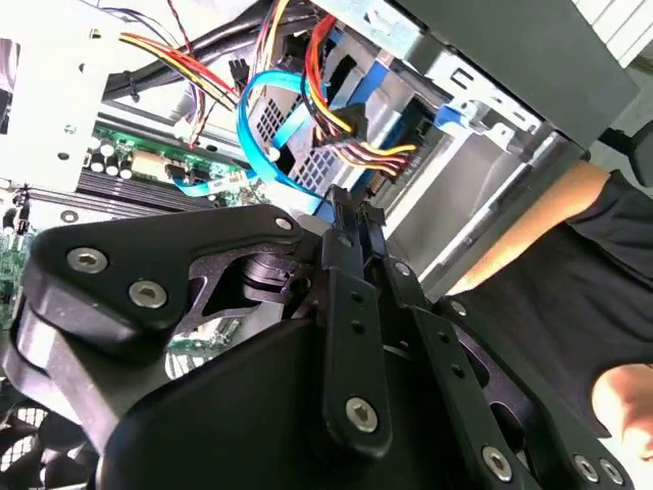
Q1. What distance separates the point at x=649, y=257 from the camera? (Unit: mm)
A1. 598 mm

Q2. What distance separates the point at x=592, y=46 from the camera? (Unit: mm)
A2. 168 mm

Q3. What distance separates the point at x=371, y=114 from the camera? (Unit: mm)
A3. 201 mm

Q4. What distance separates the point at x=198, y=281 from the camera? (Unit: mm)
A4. 95 mm

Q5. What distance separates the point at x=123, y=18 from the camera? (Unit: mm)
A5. 226 mm

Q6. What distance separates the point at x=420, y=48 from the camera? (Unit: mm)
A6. 144 mm

